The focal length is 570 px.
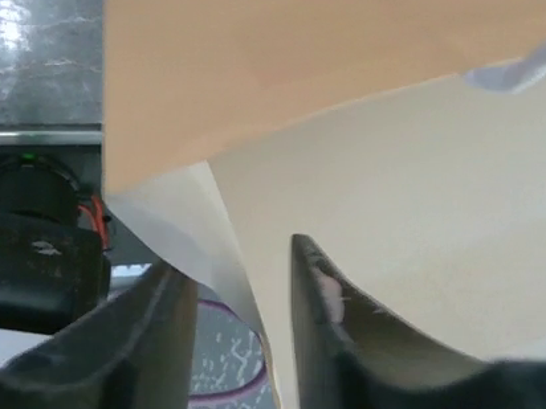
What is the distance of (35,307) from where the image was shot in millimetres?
262

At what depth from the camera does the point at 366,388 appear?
6.4 cm

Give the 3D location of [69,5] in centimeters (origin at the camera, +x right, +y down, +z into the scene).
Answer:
(-12.2, -11.8, 33.0)

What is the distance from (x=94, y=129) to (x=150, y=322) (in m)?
0.314

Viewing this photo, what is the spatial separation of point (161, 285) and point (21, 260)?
191 mm

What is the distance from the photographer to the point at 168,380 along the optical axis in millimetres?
110

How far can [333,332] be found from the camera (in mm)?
87

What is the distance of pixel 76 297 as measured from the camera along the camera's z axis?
0.896 ft

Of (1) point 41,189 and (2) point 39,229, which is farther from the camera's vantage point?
(1) point 41,189

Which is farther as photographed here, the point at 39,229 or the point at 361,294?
the point at 39,229

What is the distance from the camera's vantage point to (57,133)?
0.374 meters

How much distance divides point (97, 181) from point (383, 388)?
0.364m

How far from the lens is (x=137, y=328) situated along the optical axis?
8.7 cm

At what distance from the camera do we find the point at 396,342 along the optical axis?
0.269 ft

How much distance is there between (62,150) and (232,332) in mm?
234

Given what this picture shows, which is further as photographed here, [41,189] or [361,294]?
[41,189]

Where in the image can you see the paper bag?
[420, 1]

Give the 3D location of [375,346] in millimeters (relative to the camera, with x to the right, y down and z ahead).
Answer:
(14, 19, 80)
